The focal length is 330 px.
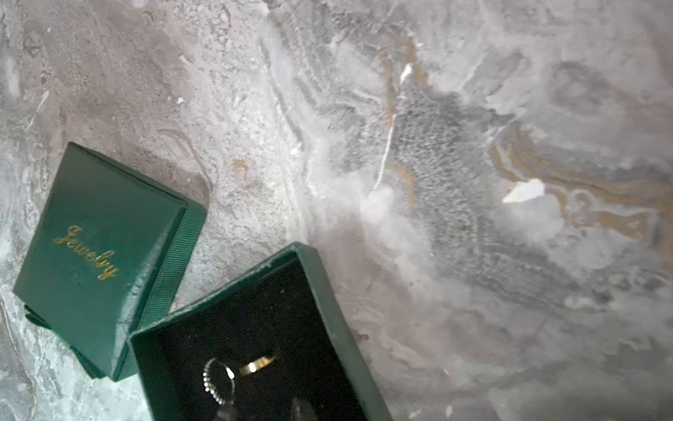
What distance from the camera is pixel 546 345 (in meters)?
0.13

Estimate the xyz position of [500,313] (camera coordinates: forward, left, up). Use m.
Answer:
(0.130, -0.056, -0.035)

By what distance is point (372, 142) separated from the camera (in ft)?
0.48

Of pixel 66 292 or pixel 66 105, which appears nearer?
pixel 66 292

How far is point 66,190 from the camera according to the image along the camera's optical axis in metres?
0.14

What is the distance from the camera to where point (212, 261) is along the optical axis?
0.486ft

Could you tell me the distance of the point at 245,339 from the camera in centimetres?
12.2

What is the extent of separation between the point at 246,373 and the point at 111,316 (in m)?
0.07

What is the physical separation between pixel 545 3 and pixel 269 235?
0.437 ft

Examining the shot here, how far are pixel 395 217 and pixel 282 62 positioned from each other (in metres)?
0.09

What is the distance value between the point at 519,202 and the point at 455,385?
66 millimetres

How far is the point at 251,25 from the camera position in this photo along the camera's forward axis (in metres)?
0.17

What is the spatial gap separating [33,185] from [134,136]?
83mm

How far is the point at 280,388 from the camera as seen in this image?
117 millimetres

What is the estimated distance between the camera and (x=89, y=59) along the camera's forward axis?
7.09 inches

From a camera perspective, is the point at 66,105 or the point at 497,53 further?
the point at 66,105

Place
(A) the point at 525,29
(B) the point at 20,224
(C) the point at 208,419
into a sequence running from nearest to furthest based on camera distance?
(C) the point at 208,419
(A) the point at 525,29
(B) the point at 20,224

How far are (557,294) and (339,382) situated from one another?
0.262 feet

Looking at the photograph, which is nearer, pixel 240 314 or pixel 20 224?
pixel 240 314

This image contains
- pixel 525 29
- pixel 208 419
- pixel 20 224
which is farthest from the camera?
pixel 20 224

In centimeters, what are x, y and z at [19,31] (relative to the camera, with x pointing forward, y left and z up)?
(19.5, 22.1, 11.8)

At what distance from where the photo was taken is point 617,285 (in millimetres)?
127

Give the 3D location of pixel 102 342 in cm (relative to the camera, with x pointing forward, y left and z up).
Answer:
(12.7, 10.7, -5.6)
